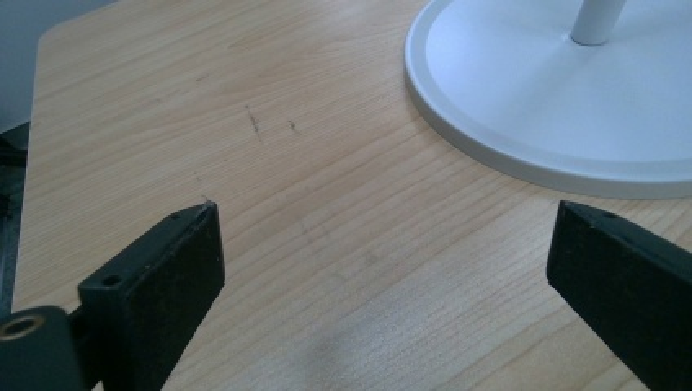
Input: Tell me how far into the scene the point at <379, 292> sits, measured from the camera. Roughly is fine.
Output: 153 millimeters
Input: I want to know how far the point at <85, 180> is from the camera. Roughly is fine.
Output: 226 millimeters
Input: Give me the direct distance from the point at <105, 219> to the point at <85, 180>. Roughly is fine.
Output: 42 millimeters
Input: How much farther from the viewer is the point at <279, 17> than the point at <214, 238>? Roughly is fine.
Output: 213 millimeters
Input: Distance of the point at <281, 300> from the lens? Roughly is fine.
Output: 159 millimeters
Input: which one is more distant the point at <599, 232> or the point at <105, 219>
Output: The point at <105, 219>
